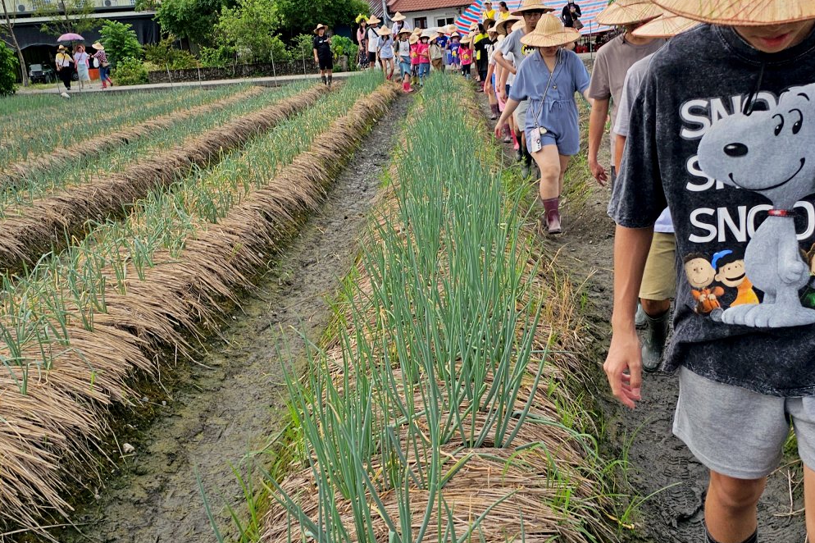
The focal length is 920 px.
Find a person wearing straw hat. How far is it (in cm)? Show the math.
Pixel: (664, 225)
Endpoints: (646, 24), (653, 370)
Span in pixels = √((653 - 646)² + (370 - 24)²) = 346 px
Physical span ≈ 148.3 cm
Distance = focal length · physical span / span in pixels = 920 · 148.3 / 346 = 394.3 cm
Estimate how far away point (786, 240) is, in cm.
215.1
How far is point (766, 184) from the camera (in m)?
2.153
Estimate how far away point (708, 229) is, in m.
2.224
